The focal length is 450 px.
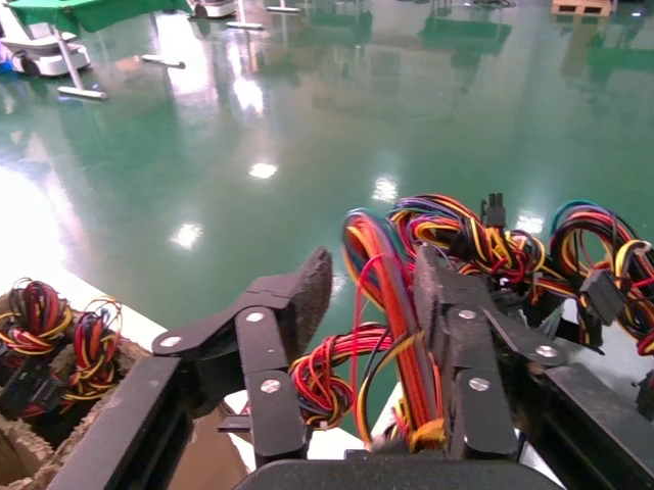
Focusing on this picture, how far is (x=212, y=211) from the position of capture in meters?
2.345

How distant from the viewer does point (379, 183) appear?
254.4 centimetres

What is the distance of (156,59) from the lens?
4.325m

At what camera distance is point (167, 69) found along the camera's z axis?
13.540 feet

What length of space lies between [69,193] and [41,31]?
79.35 inches

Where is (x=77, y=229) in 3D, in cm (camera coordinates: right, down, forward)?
(-126.0, -7.9, 227.4)

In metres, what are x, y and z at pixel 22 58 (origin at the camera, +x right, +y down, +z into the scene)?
(-2.530, -1.552, 3.767)

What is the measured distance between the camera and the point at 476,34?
477.3 centimetres

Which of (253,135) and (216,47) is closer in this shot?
(253,135)

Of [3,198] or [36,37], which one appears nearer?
[3,198]

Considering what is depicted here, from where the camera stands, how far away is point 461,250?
0.937 ft

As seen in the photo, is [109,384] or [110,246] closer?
[109,384]

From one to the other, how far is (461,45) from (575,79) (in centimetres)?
123.3

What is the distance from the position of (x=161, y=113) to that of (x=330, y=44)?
6.847 feet

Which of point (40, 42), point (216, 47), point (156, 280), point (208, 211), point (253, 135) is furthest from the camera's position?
point (216, 47)

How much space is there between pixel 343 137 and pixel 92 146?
65.15 inches

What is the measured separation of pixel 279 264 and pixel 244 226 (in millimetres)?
354

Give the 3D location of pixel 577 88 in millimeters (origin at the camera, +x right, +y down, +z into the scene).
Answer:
(2031, -1271, 3540)

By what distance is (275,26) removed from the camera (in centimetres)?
520.9

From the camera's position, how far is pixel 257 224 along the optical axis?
2.249 m

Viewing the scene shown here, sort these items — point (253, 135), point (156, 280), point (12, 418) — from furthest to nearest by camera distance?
1. point (253, 135)
2. point (156, 280)
3. point (12, 418)

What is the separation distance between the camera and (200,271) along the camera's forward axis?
199.7cm

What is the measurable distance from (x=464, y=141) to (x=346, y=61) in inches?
69.69
